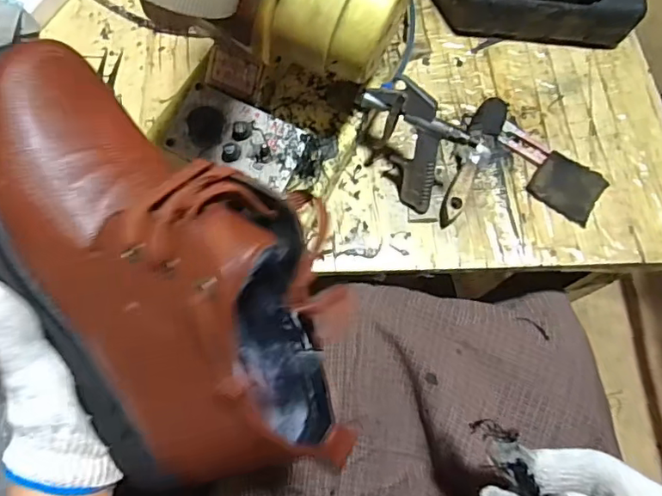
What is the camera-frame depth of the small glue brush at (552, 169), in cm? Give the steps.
Edge pixels: (472, 115), (595, 206)
True span across the view: about 15.0 cm
Apparent span = sqrt((595 - 472)^2 + (206 - 115)^2) = 153 px
Focal length: about 530 px
Distance = focal length * true span / apparent span = 530 * 15.0 / 153 = 52.0 cm
